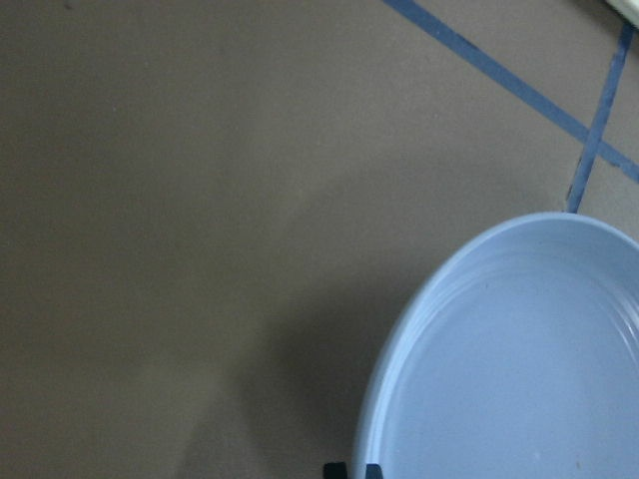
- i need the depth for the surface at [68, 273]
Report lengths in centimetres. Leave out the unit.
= 16.8
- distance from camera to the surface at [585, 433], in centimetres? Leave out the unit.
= 23.2
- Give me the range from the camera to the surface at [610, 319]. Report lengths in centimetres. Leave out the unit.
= 23.5
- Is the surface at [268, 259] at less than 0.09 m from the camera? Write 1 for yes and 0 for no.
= 0
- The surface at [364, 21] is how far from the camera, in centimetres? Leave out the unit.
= 21.1
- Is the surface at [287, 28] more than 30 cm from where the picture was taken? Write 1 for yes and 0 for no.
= 0
